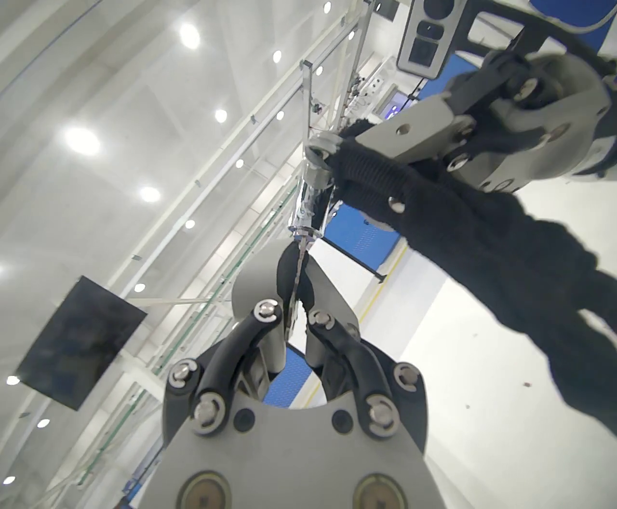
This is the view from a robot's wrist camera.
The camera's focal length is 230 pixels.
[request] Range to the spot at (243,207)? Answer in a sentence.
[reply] The scene depth at the spot at (243,207) is 5.64 meters.
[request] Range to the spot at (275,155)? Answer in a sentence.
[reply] The scene depth at the spot at (275,155) is 5.53 meters.
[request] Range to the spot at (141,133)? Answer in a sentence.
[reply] The scene depth at the spot at (141,133) is 3.18 meters.
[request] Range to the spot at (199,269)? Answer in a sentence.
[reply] The scene depth at the spot at (199,269) is 5.48 meters.
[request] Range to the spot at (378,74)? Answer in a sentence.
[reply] The scene depth at the spot at (378,74) is 5.15 meters.
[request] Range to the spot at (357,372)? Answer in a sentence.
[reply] The scene depth at the spot at (357,372) is 0.07 meters.
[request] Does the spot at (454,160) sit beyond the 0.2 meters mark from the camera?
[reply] no
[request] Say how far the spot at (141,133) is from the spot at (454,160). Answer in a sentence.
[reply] Between the spot at (141,133) and the spot at (454,160), the distance is 4.19 meters.
